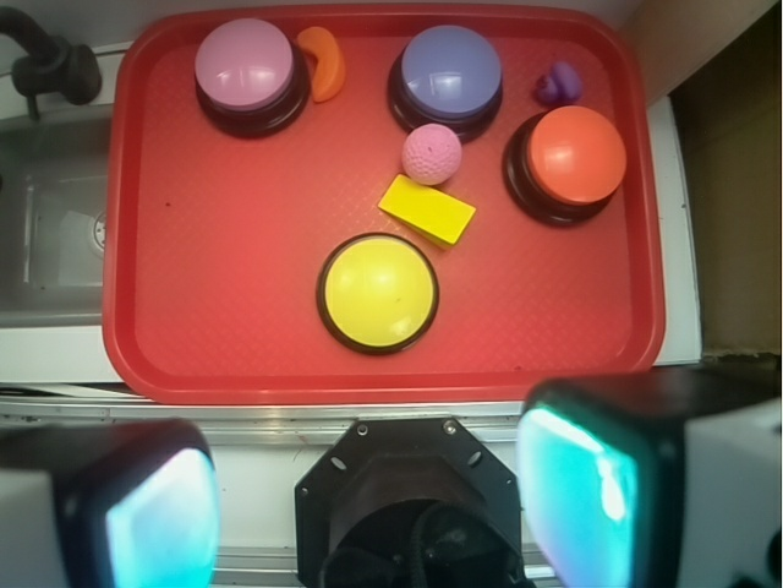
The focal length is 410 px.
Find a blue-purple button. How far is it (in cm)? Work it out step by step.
Position in the image: (452, 71)
Opposite edges: (391, 70), (502, 91)
Size in pixels = √((502 - 391)² + (91 - 70)²) = 113 px
Real size ≈ 8.1 cm
Depth = focal length × real size / size in pixels = 410 × 8.1 / 113 = 29.4 cm
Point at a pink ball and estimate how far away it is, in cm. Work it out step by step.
Position in the image: (431, 154)
Opposite edges: (431, 124), (431, 185)
Size in pixels = 185 - 124 = 61 px
Real size ≈ 4.1 cm
Depth = focal length × real size / size in pixels = 410 × 4.1 / 61 = 27.6 cm
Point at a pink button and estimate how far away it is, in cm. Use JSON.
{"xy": [245, 64], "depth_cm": 27.7}
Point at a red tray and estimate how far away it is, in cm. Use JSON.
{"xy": [135, 306], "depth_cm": 29.3}
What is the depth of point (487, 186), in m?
0.304
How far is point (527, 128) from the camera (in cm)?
28.7
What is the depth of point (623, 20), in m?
0.303
